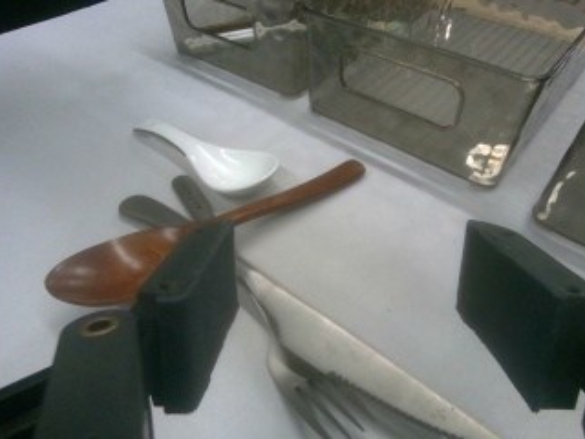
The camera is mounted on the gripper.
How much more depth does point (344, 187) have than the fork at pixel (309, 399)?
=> 8.7 cm
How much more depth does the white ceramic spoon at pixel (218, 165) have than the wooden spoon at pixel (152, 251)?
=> 6.5 cm
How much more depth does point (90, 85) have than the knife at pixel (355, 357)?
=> 18.8 cm
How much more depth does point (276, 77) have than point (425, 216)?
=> 8.3 cm
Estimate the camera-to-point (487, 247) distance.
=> 8.7 cm
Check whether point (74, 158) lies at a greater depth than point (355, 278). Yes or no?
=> Yes
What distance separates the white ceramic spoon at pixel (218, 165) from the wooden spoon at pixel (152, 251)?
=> 8.4 cm
